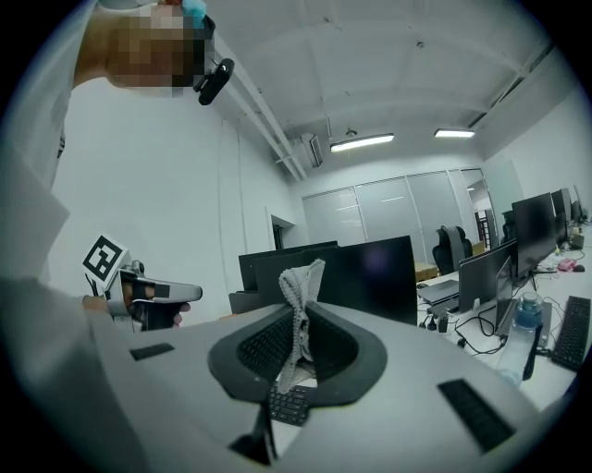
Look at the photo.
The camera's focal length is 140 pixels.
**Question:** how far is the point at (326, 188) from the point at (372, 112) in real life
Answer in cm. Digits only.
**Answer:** 192.5

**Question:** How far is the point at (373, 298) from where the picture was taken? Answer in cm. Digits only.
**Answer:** 35.4

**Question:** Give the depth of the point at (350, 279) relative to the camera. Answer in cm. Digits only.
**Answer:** 38.7

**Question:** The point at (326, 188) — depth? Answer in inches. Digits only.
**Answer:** 118.2

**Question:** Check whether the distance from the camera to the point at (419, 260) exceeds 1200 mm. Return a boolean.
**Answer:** true

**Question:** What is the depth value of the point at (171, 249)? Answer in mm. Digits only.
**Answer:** 662

